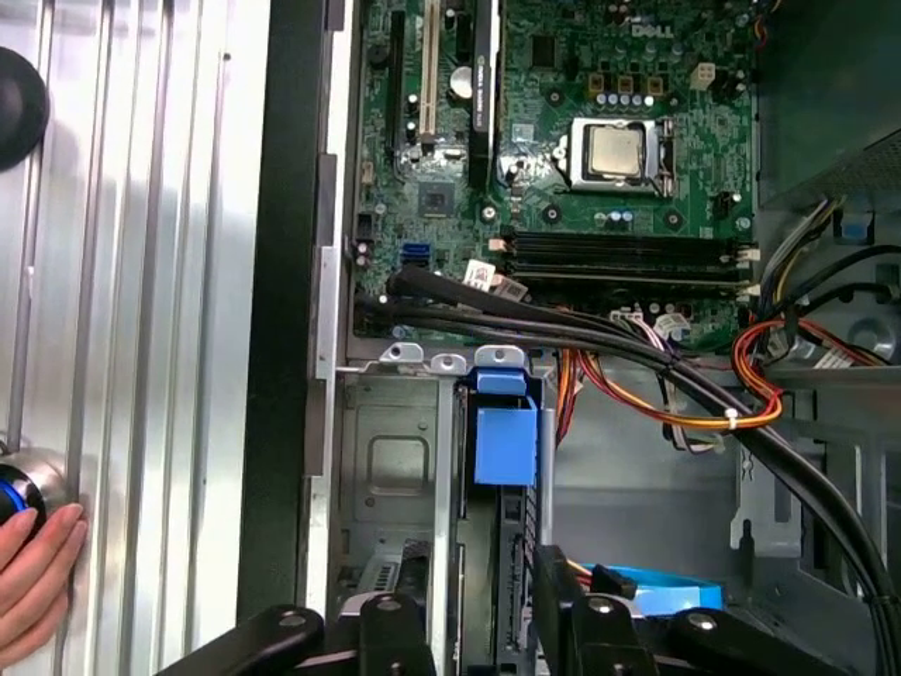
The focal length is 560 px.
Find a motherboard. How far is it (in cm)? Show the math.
Position in the image: (558, 148)
Edge pixels: (359, 174), (752, 174)
Span in the image = 752 - 359 = 393 px
True span ≈ 24.5 cm
Distance from the camera = focal length · true span / span in the image = 560 · 24.5 / 393 = 34.9 cm
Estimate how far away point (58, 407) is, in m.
0.352
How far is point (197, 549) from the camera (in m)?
0.348
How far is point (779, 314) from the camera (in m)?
0.325
